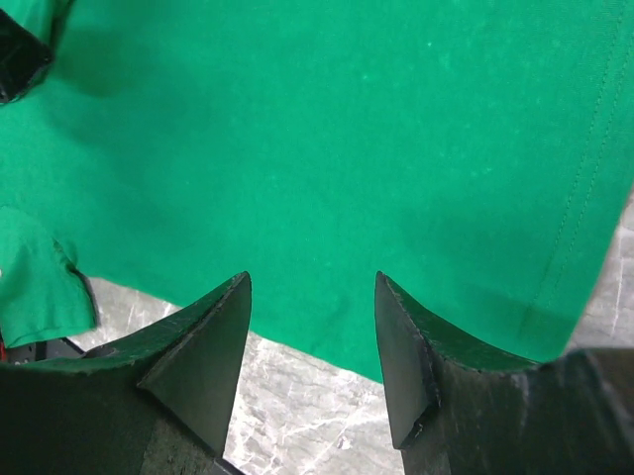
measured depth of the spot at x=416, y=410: 79 mm
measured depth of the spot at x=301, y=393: 255 mm
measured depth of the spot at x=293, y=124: 235 mm
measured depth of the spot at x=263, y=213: 253 mm
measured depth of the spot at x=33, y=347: 410 mm
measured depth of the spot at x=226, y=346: 112 mm
